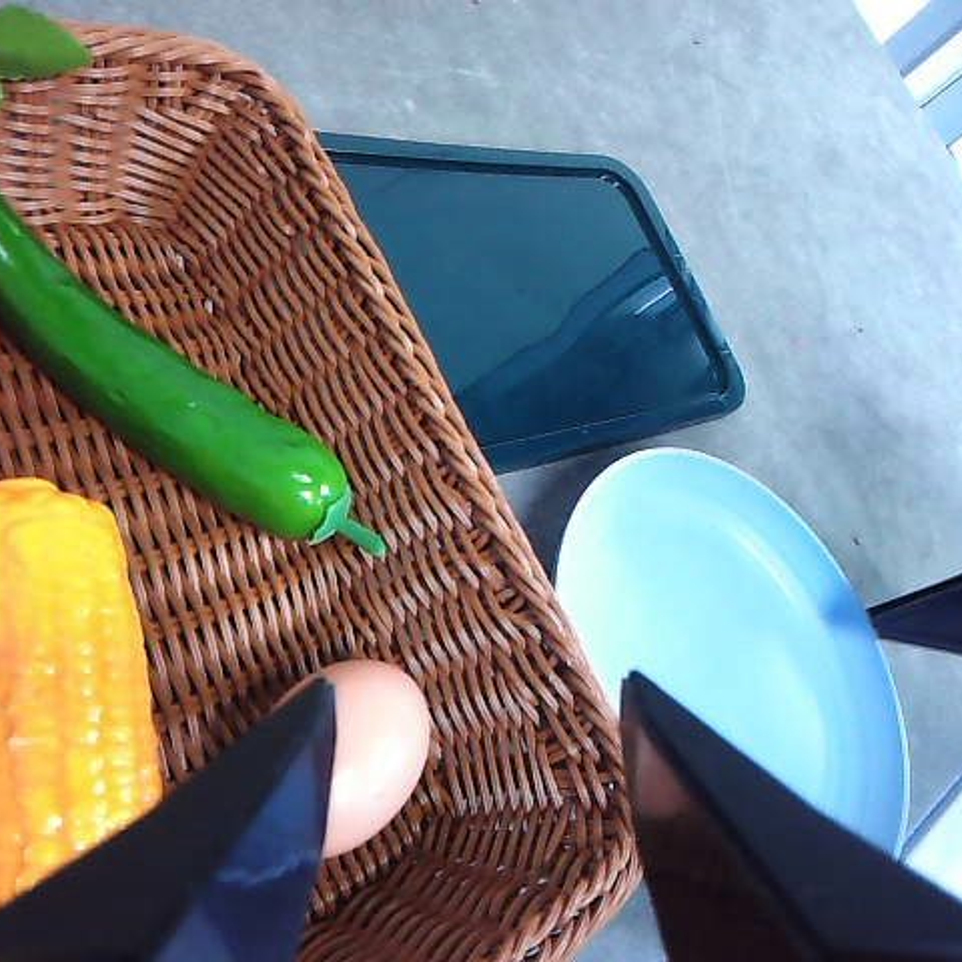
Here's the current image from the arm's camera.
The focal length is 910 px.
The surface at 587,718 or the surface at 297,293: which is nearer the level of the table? the surface at 297,293
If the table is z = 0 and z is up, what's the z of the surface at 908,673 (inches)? 0.0 inches
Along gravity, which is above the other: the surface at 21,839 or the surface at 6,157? the surface at 21,839
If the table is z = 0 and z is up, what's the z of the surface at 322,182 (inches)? 2.6 inches
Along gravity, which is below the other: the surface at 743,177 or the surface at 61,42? the surface at 743,177
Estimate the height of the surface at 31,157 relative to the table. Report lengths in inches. 1.2 inches
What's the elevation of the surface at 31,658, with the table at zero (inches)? 2.4 inches
